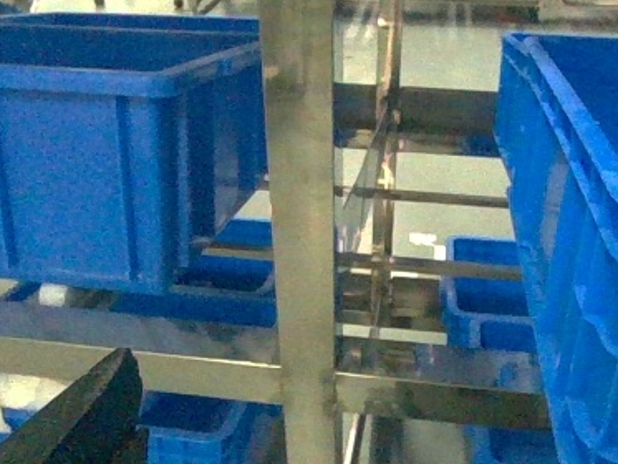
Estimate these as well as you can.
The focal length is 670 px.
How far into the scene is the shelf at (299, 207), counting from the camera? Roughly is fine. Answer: 39 centimeters
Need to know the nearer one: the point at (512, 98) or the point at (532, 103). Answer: The point at (532, 103)
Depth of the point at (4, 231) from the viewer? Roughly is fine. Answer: 53 centimeters
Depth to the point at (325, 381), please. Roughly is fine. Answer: 46 centimeters
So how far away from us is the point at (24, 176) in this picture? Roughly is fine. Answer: 52 centimeters
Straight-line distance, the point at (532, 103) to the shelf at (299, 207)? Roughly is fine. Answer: 25 centimeters
